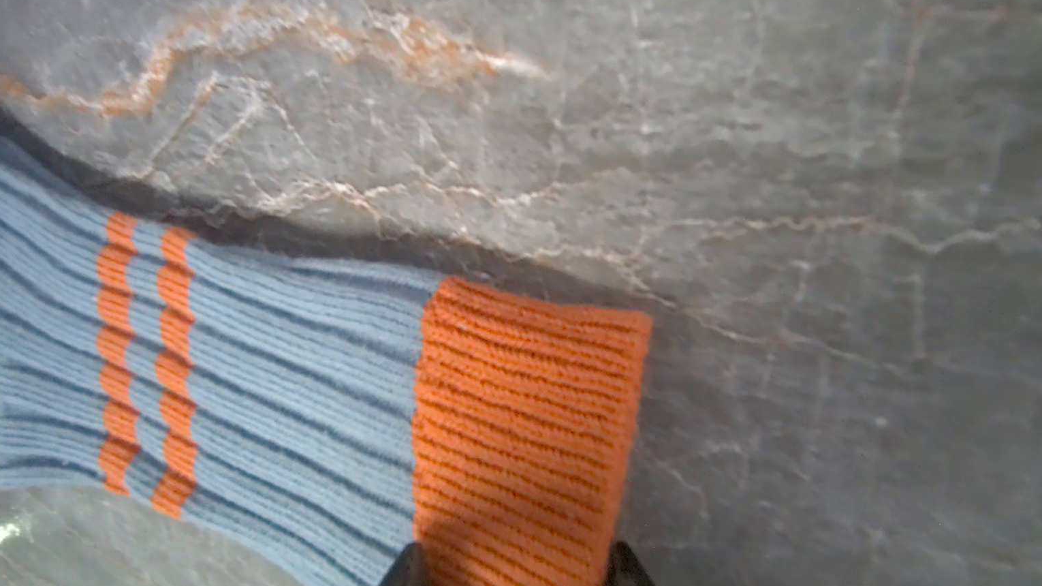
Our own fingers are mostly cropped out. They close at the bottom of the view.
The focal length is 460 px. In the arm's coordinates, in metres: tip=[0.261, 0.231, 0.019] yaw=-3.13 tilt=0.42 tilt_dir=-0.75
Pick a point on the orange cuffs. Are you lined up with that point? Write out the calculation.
Orange cuffs: at (527, 411)
Spot straight below the gripper: (513, 573)
Offset right in the image ≈ 0.003 m
Offset up in the image ≈ 0.035 m
Image right, in the arm's axes = (cos(yaw), sin(yaw)) = (cos(-3.13), sin(-3.13)) = (-1.000, -0.012)
Image up, in the arm's axes = (-sin(yaw), cos(yaw)) = (0.012, -1.000)
Move = offset right × image right + offset up × image up = 0.003 × (-1.000, -0.012) + 0.035 × (0.012, -1.000) = (-0.003, -0.035) m
Goal = tip + move = (0.261, 0.231) + (-0.003, -0.035) = (0.258, 0.196) m
Distance to move = √((-0.003)² + (-0.035)²) = 0.035 m
Lined up (within 0.02 m)? 0.035 ≥ 0.02, so no
